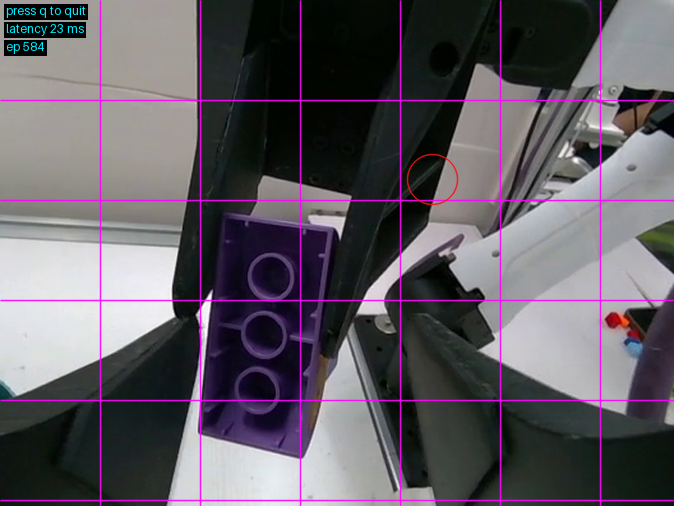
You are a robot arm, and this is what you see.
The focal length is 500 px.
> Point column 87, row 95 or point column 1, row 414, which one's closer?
point column 1, row 414
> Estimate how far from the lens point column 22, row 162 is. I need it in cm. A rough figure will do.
56 centimeters
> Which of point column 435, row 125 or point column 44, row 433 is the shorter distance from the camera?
point column 44, row 433
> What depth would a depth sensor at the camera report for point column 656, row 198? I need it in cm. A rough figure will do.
38 centimeters
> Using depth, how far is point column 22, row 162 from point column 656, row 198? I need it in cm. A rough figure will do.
63 centimeters
